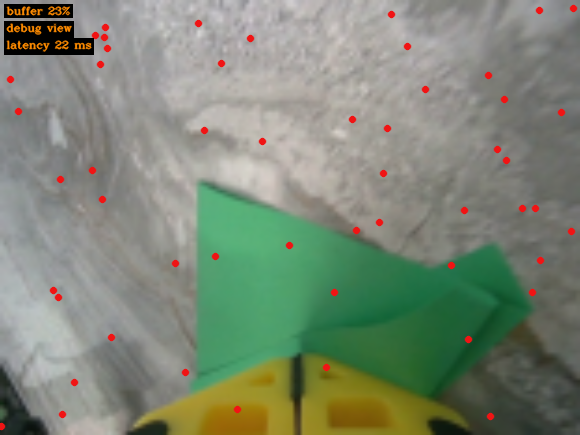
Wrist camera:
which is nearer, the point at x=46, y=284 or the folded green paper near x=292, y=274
The folded green paper near x=292, y=274
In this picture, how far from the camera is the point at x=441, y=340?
7.1 centimeters
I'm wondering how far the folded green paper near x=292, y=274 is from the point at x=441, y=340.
3.5 centimeters
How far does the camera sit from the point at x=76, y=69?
15.5 centimeters
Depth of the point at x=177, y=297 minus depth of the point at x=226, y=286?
2.1 centimeters
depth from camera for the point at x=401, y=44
6.4 centimeters
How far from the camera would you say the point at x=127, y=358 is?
18.1 centimeters
